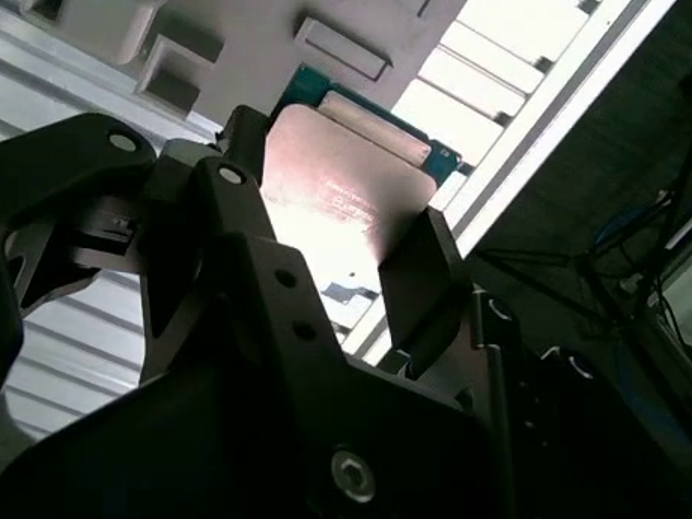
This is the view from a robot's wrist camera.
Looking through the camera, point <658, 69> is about 122 cm away.
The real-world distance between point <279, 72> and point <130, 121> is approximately 10 cm.
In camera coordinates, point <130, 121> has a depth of 37 cm.
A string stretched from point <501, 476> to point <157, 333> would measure 6 cm.
